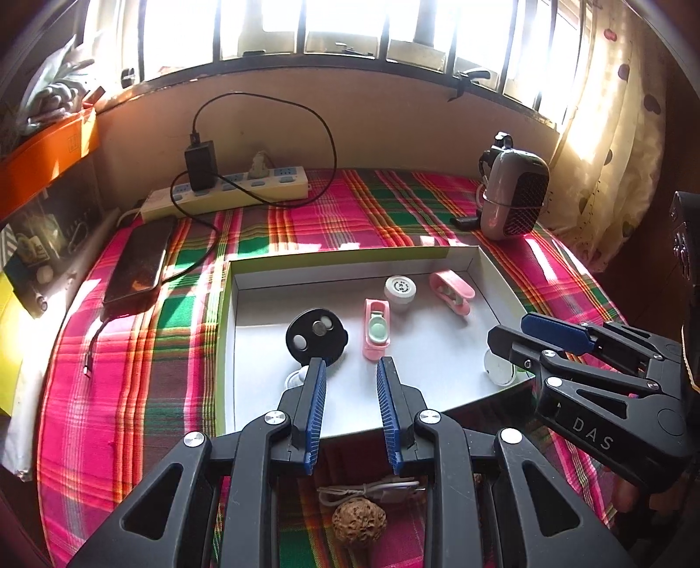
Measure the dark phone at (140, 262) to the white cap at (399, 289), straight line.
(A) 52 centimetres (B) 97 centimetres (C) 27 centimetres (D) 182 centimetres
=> (C)
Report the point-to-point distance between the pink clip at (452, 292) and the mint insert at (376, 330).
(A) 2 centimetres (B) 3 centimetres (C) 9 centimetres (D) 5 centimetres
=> (C)
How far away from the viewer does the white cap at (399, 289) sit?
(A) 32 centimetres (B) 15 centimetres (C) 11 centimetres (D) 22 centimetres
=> (D)
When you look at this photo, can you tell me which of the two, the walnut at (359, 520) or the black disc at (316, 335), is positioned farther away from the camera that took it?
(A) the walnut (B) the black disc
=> (B)
